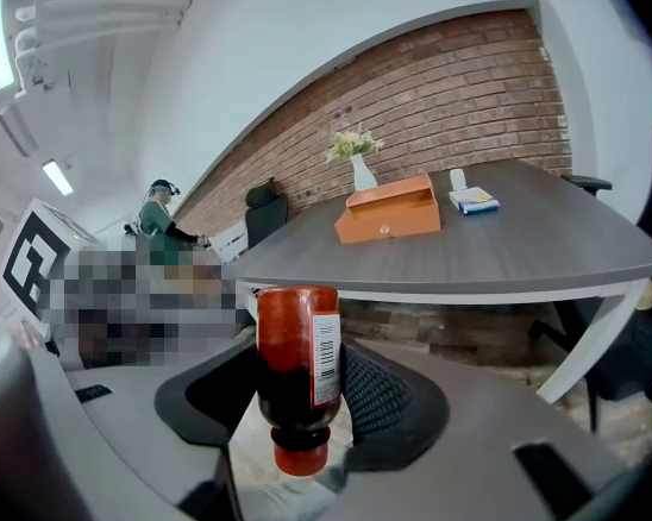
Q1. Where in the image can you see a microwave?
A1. The camera can't see the microwave from here.

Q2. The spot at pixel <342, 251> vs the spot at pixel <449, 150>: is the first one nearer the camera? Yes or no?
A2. Yes

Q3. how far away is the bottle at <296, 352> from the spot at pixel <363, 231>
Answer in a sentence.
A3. The spot at pixel <363, 231> and the bottle at <296, 352> sit about 14.5 in from each other.

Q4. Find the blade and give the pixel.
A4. The camera can't see the blade from here.

